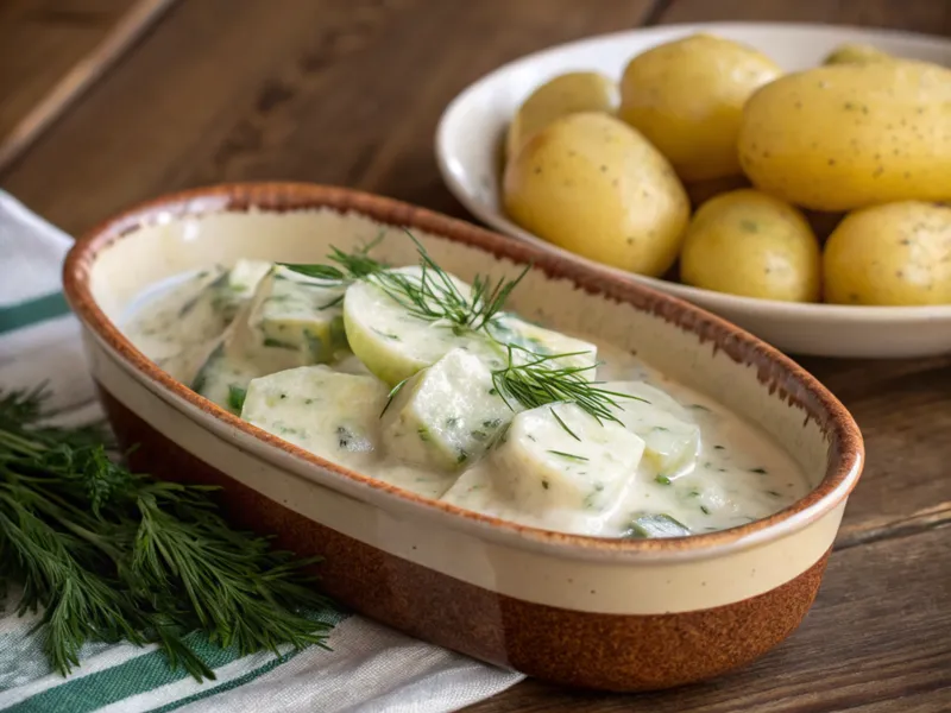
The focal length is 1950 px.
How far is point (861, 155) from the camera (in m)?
0.605
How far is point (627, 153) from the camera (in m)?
0.627
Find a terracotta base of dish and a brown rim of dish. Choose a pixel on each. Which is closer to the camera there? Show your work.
Terracotta base of dish: at (486, 609), depth ≈ 48.0 cm
Brown rim of dish: at (521, 253), depth ≈ 60.0 cm
Comparison: 48.0 < 60.0
Answer: terracotta base of dish
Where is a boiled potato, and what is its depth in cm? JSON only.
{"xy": [598, 194], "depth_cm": 62.4}
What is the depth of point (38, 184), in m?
0.780
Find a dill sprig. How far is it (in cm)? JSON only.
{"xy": [419, 288], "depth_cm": 55.8}
